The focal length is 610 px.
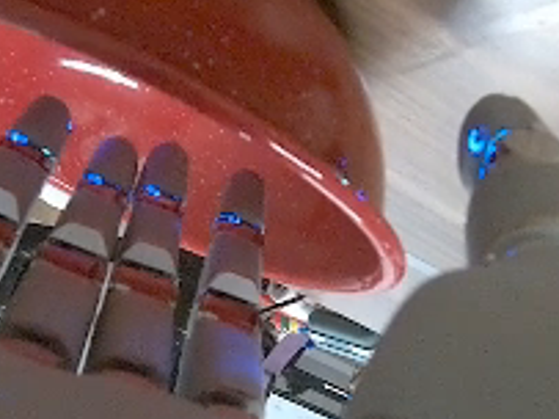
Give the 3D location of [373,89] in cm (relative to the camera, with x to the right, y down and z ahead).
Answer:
(2.9, -3.5, 19.5)

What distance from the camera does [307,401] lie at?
235.3cm

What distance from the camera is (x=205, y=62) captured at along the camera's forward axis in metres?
0.11

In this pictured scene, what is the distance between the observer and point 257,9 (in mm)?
120

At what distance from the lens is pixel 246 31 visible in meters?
0.12

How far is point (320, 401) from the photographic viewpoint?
2372 millimetres

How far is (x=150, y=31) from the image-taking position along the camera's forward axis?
4.26 inches

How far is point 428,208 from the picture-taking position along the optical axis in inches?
10.53

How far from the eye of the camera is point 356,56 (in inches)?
7.13
